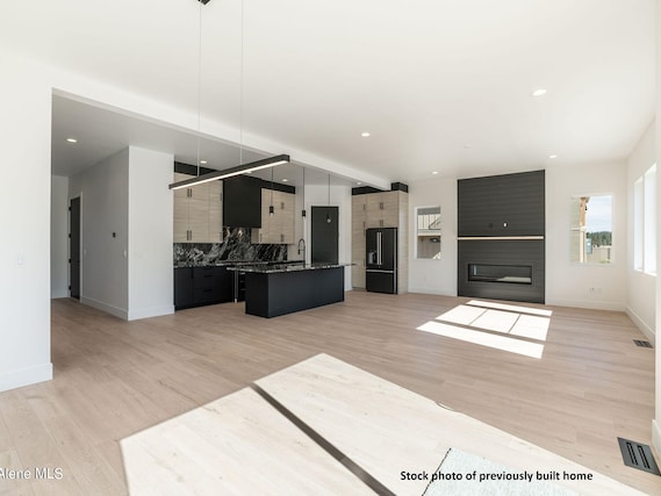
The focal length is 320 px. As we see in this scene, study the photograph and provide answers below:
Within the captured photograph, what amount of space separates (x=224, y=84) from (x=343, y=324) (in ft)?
12.2

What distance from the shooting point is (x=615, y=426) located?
2386 mm

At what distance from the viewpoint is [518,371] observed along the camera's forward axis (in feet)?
11.1

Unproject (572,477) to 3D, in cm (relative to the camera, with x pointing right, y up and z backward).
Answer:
(132, -126, -184)

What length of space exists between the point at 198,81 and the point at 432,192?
6784mm

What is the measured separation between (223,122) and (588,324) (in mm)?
6497

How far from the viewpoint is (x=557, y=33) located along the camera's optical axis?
2.69 m

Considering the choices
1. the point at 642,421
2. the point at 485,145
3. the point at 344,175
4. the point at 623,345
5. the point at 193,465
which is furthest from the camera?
the point at 344,175

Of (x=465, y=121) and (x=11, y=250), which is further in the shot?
(x=465, y=121)

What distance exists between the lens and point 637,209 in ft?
19.2

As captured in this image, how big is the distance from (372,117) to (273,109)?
132cm

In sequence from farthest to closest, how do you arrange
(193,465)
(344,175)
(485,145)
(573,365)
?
(344,175)
(485,145)
(573,365)
(193,465)

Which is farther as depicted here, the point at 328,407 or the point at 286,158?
the point at 286,158

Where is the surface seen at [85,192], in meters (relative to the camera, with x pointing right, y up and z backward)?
(-5.15, 1.17, -6.48)

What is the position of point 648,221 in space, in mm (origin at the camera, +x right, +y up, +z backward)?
(4843, 412, -5186)

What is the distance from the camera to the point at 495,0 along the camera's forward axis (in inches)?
91.2

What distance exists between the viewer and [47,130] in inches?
117

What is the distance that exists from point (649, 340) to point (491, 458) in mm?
4278

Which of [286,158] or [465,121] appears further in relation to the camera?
[465,121]

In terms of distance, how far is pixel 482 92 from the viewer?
145 inches

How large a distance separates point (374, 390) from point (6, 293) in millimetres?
3380

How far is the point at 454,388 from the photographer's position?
294 centimetres

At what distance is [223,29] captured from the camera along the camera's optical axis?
2.55m
